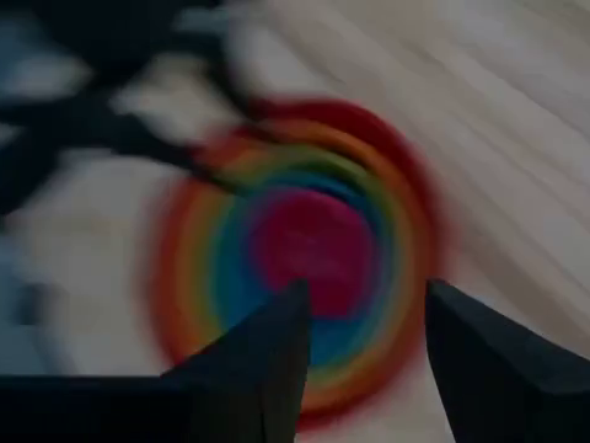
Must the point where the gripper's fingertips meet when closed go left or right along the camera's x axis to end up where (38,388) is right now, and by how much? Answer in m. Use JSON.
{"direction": "left", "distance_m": 0.042}

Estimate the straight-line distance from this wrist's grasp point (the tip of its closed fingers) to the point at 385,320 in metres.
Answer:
0.187

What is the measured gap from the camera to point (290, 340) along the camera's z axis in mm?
73

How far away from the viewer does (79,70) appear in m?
0.198

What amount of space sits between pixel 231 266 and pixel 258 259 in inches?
0.99

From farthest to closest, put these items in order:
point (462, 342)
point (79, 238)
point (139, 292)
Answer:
1. point (79, 238)
2. point (139, 292)
3. point (462, 342)

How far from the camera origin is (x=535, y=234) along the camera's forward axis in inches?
12.79

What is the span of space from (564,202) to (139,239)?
464 millimetres

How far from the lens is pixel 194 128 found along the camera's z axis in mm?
509

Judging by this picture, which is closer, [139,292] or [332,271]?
[332,271]

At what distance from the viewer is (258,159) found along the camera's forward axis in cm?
35.1

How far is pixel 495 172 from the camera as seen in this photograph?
34.9 cm

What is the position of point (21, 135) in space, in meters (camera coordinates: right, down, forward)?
(-0.117, -0.037, 0.181)

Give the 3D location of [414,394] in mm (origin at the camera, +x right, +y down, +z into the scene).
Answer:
(105, 151, 339)

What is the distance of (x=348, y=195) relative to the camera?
0.329m

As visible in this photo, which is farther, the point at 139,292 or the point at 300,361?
the point at 139,292

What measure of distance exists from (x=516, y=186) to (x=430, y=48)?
0.554 ft

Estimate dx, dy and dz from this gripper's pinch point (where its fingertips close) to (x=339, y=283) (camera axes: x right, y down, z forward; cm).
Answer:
(1.6, 3.1, 21.1)

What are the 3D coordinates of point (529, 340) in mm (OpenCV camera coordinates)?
(41, 21, 67)

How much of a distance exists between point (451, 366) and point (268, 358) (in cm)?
4.2

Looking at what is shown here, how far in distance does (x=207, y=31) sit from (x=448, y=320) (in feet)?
0.640

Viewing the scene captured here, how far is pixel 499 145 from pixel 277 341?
35.4 cm

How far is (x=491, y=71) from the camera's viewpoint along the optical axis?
14.53 inches

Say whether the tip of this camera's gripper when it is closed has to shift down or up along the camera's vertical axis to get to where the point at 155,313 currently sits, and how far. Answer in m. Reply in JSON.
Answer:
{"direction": "down", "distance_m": 0.057}

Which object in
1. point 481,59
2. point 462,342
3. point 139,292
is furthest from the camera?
point 139,292

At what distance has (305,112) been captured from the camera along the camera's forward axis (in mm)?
326
